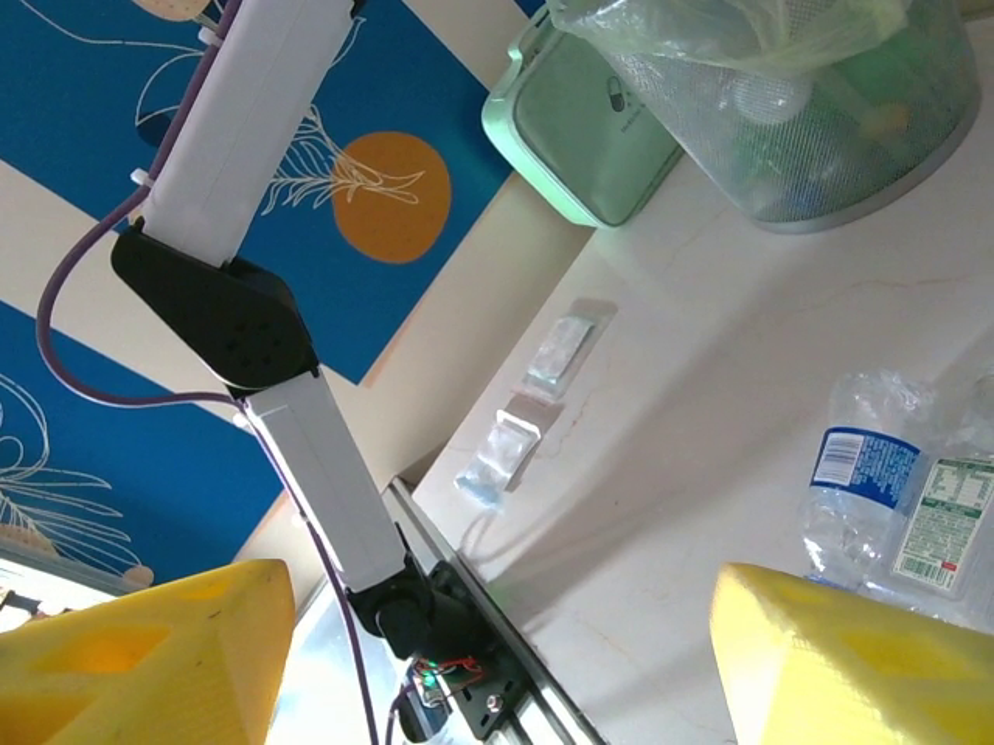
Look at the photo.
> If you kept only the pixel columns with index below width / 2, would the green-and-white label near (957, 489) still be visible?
No
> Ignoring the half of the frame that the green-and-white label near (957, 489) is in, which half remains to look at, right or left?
Left
